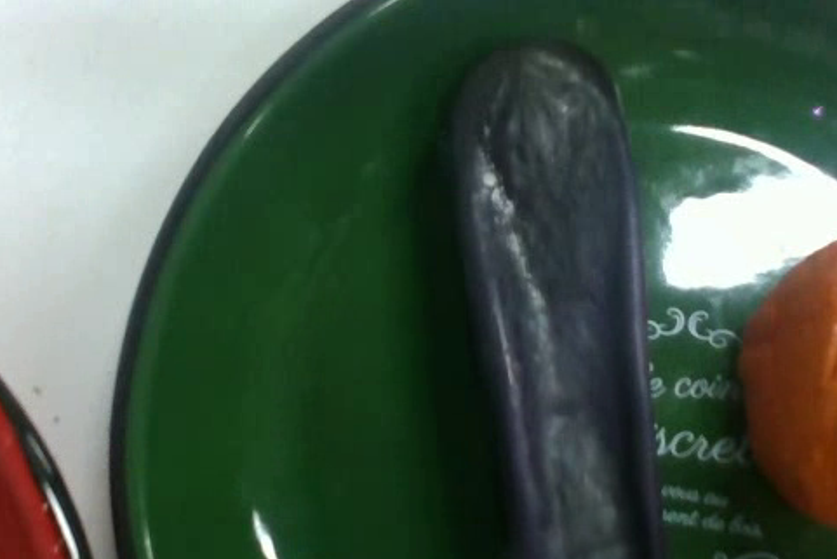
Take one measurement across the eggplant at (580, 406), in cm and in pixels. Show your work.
Physical size ≈ 3.0 cm
Edge pixels: (496, 415), (648, 399)
Apparent size = √((648 - 496)² + (415 - 399)²) = 153 px
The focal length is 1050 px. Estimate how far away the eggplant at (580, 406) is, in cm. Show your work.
Depth = focal length × physical size / apparent size = 1050 × 3.0 / 153 = 20.6 cm
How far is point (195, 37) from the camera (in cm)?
25.8
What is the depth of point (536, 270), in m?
0.211
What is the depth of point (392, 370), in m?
0.239
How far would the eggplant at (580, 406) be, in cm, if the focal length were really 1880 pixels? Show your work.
Depth = focal length × physical size / apparent size = 1880 × 3.0 / 153 = 36.9 cm
